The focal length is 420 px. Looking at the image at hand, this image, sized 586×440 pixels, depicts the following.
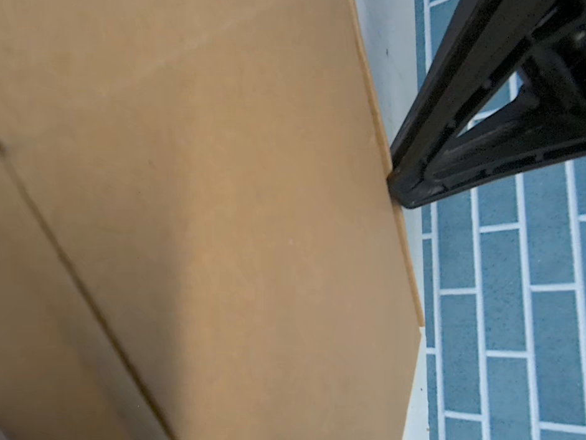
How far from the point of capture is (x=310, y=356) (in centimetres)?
10.2

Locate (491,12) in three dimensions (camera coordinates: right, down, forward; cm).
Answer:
(6.3, -6.4, 17.0)

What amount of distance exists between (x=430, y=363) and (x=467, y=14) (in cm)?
41.1

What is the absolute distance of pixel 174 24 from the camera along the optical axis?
74 millimetres

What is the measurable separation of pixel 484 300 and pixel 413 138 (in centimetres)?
37.4

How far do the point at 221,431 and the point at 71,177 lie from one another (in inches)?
1.79

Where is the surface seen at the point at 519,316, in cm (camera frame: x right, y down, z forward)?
(22.6, 9.8, 48.4)

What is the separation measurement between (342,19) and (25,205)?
0.454 ft

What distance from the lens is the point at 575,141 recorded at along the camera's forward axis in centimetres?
17.3

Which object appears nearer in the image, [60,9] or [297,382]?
[60,9]

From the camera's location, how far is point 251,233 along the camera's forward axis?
0.286 feet

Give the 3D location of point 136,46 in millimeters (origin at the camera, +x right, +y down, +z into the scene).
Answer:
(-24, -24, 64)

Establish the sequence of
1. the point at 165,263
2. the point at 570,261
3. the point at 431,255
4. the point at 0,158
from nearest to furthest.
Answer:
1. the point at 0,158
2. the point at 165,263
3. the point at 570,261
4. the point at 431,255

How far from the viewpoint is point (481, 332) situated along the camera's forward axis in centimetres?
49.3

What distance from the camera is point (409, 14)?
0.550m

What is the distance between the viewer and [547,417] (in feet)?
1.473

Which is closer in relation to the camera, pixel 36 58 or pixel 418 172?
pixel 36 58

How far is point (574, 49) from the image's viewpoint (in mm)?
154

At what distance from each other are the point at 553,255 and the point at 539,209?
0.047 meters

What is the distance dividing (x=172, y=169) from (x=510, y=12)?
13.2cm

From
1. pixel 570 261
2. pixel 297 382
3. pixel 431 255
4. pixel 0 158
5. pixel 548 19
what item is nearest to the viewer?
pixel 0 158

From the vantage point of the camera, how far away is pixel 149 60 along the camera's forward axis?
0.218 feet

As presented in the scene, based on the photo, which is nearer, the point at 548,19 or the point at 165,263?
the point at 165,263
